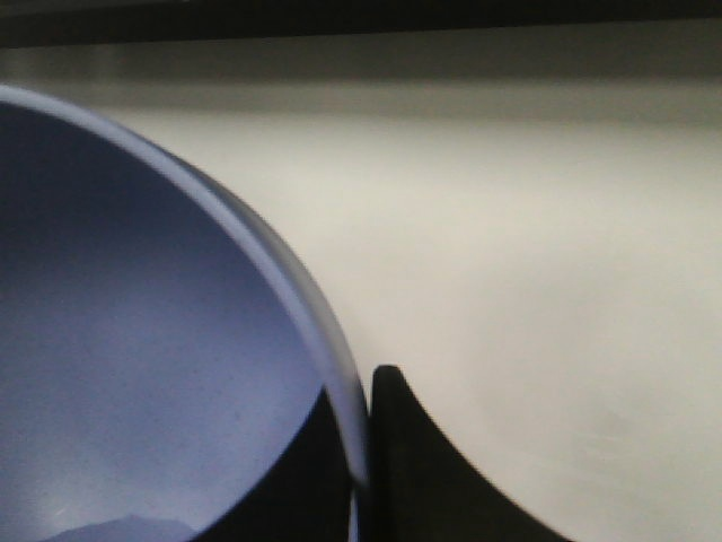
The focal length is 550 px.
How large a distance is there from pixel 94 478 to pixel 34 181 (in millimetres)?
80

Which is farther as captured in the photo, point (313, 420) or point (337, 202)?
point (337, 202)

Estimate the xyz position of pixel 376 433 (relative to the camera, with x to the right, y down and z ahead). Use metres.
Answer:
(0.002, 0.030, 0.095)

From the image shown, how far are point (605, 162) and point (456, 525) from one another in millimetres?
268

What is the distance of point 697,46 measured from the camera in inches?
10.11

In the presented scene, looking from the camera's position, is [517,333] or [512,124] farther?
[517,333]

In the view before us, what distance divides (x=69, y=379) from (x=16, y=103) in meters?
0.077

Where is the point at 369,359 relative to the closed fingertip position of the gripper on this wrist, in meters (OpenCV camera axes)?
(0.002, 0.042, 0.289)

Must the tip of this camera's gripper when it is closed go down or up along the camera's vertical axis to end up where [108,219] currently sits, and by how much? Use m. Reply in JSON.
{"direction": "up", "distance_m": 0.042}

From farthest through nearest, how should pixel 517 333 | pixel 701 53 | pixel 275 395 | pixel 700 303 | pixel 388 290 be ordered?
pixel 388 290 > pixel 517 333 > pixel 700 303 > pixel 701 53 > pixel 275 395

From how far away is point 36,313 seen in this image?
0.486ft

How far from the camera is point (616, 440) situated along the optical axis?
34.3 centimetres

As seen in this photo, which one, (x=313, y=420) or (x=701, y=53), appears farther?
(x=701, y=53)

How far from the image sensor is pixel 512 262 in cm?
33.1

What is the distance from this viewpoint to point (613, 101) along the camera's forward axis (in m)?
0.280

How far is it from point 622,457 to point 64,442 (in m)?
0.318

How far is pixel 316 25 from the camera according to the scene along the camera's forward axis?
26.3 centimetres

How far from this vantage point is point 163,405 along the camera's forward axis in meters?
0.150

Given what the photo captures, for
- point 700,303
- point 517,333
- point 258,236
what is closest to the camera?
point 258,236

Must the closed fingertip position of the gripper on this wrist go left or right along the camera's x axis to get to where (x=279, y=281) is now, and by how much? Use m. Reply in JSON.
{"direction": "left", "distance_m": 0.020}

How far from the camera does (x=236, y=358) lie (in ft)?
0.475

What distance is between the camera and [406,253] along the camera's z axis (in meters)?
0.360

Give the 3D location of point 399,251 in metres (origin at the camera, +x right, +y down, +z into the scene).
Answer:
(0.023, -0.005, 0.362)

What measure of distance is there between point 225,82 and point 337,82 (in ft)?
0.282

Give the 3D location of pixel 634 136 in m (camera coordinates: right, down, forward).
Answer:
(0.136, -0.062, 0.281)

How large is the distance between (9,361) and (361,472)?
107 mm

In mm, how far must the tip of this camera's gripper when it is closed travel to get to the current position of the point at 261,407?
40
